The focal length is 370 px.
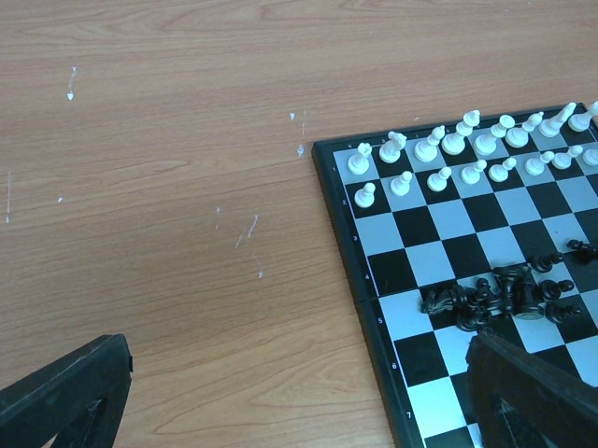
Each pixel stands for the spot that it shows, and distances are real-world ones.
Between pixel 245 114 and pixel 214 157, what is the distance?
54 mm

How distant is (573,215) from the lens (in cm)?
30.8

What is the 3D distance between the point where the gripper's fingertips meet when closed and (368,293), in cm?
18.2

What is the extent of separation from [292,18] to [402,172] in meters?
0.220

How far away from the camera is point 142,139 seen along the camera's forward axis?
322 millimetres

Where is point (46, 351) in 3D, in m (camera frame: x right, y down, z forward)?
(-0.173, 0.087, 0.251)

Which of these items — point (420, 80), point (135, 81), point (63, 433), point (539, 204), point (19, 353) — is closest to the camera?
point (63, 433)

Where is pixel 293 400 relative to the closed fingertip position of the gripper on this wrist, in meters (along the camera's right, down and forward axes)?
(-0.002, 0.087, 0.157)

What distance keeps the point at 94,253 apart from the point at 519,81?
17.44 inches

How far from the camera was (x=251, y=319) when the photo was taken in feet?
0.887

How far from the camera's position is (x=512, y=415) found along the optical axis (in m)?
0.080

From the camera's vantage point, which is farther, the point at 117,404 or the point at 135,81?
the point at 135,81

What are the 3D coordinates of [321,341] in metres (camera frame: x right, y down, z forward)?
(0.019, 0.085, 0.269)

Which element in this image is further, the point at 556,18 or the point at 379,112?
the point at 556,18

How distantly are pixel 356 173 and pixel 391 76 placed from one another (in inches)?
5.45

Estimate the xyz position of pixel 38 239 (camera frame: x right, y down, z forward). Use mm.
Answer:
(-199, 11, 281)

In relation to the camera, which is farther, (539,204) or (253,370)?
(539,204)

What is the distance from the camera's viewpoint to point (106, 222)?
290 millimetres

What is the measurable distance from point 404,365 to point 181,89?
30.7cm

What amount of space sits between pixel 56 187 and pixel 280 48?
0.249 metres

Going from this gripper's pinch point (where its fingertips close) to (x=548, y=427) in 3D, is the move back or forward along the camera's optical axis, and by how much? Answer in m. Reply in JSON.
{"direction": "back", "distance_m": 0.030}

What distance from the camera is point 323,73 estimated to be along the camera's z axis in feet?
1.206

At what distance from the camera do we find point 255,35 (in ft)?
1.250

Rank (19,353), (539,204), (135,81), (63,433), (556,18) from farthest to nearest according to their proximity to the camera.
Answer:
(556,18) > (135,81) > (539,204) > (19,353) > (63,433)

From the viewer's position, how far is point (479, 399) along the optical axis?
0.088m

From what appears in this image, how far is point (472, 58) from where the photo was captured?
39.2 centimetres

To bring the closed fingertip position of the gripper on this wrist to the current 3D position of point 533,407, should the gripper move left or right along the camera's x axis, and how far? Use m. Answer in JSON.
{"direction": "right", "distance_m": 0.044}
